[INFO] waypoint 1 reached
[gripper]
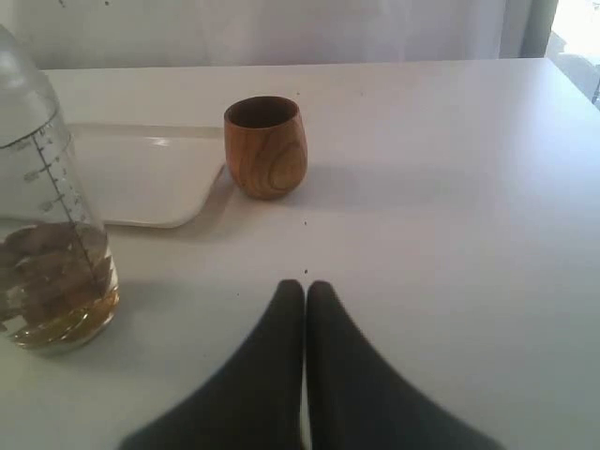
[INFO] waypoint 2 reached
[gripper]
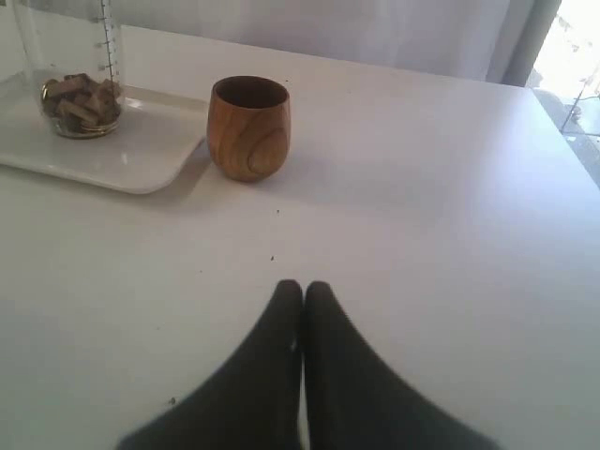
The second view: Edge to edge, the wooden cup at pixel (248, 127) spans 7 cm.
